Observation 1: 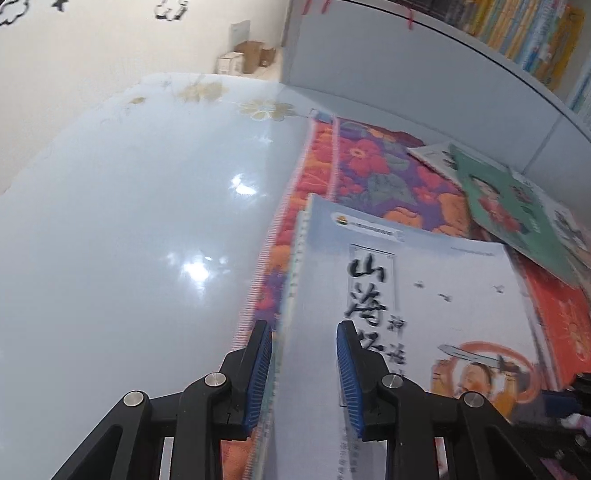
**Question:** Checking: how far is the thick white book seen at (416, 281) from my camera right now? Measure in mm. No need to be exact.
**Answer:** 160 millimeters

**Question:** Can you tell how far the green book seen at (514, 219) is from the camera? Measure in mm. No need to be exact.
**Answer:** 224 millimeters

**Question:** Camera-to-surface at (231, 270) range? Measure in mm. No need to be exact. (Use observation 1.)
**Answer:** 162 millimeters

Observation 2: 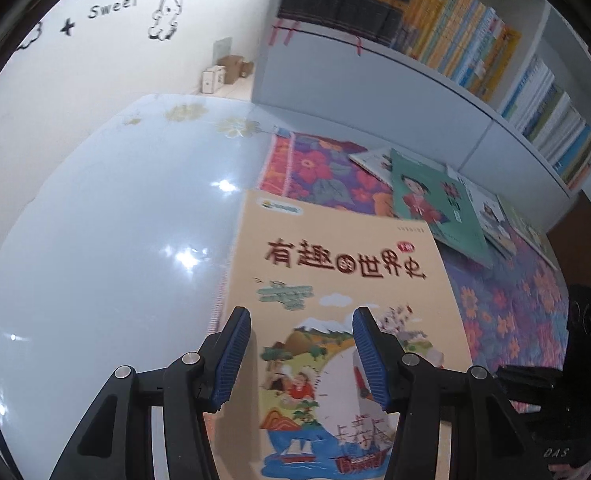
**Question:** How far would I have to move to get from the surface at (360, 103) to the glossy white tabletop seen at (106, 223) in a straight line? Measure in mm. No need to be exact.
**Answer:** 454 millimeters

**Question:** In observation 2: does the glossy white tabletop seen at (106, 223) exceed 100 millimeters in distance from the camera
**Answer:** Yes

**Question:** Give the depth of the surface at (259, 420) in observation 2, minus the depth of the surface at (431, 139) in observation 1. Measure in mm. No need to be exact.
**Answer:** -257 millimeters

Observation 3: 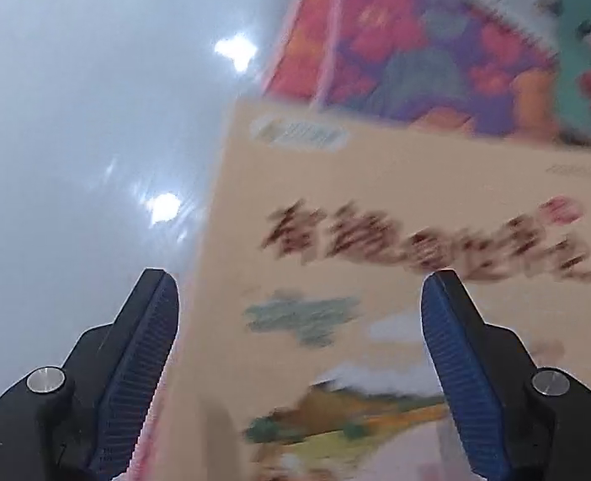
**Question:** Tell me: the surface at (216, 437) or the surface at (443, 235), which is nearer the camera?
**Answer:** The surface at (216, 437)

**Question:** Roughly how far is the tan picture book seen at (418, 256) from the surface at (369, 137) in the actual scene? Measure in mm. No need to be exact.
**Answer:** 51 millimeters

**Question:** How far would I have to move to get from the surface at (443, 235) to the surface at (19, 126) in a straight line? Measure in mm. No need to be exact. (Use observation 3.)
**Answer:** 231 millimeters

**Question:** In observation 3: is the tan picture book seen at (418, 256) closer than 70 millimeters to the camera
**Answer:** No

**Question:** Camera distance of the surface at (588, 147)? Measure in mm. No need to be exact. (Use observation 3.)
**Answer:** 240 millimeters

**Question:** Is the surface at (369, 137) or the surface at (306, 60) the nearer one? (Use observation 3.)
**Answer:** The surface at (369, 137)

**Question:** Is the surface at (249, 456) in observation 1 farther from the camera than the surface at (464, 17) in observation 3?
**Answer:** No

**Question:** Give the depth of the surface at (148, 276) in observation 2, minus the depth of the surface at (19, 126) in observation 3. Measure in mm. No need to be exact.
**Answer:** -80 millimeters

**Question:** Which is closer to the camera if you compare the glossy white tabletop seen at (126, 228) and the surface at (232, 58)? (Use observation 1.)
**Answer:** The glossy white tabletop seen at (126, 228)

